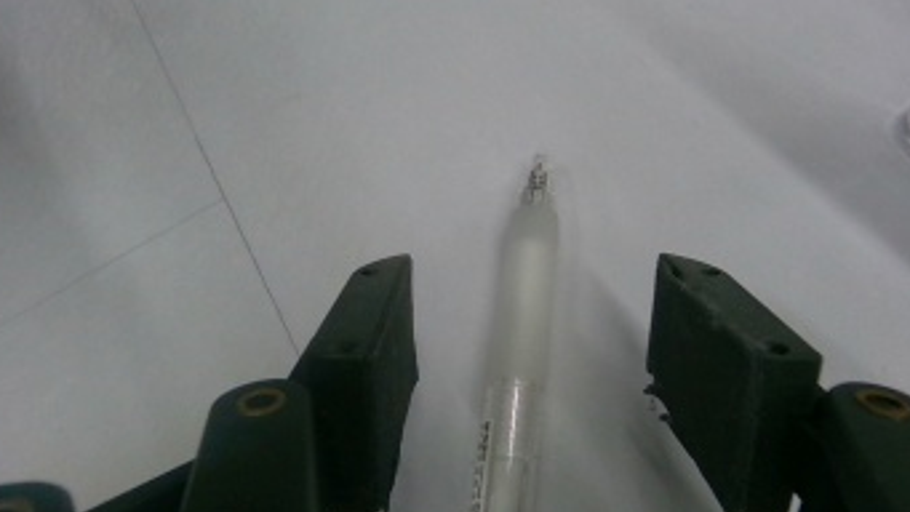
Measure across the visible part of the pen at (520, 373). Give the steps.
Real size ≈ 1.3 cm
Edges: (484, 370), (545, 376)
Size in the image = √((545 - 484)² + (376 - 370)²) = 61 px
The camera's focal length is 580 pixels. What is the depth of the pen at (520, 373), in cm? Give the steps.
Depth = focal length · real size / size in the image = 580 · 1.3 / 61 = 12.4 cm
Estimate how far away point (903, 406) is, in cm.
6.6
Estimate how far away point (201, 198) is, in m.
0.151
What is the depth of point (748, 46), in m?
0.147
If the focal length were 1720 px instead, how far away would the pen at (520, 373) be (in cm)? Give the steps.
Depth = focal length · real size / size in the image = 1720 · 1.3 / 61 = 36.7 cm
